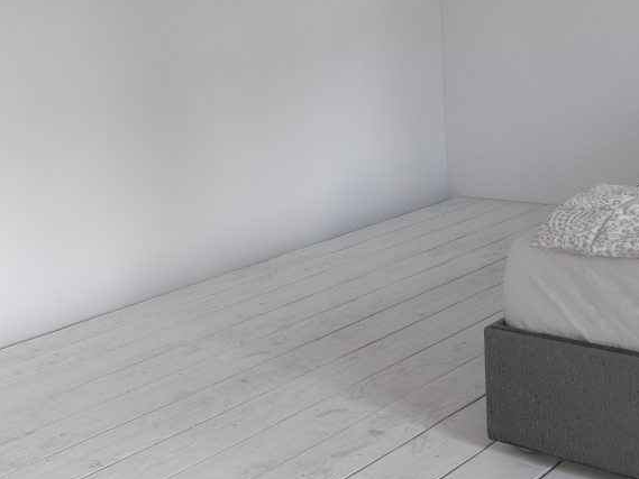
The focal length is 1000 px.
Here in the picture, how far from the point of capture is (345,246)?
14.7ft

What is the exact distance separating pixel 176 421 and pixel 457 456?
30.2 inches

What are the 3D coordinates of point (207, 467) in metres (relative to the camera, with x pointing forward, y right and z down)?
(2.41, -0.27, 0.55)

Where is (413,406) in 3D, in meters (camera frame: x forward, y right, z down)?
(2.69, 0.25, 0.45)

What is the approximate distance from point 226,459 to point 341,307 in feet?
4.00

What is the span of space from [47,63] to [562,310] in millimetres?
2089

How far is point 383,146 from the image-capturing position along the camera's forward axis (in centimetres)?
496

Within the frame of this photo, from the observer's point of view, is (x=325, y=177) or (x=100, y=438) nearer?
(x=100, y=438)

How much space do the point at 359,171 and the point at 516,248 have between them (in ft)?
8.49

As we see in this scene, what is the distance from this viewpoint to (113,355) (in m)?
3.23

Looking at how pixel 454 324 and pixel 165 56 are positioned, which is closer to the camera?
pixel 454 324

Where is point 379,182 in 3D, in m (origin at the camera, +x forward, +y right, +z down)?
(4.96, 0.29, -0.28)

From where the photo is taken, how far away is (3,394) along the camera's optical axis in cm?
294

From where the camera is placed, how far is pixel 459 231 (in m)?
4.60

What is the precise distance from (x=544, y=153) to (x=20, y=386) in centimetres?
298

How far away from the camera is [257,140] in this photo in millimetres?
4287

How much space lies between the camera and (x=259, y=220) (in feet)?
14.3

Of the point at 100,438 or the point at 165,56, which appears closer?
the point at 100,438

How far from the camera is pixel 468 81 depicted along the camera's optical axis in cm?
519

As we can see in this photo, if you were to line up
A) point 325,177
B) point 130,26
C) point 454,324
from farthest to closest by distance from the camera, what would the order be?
point 325,177, point 130,26, point 454,324

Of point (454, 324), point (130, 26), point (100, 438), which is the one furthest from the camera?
point (130, 26)

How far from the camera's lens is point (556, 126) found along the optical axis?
492 cm

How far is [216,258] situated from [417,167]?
4.77 feet
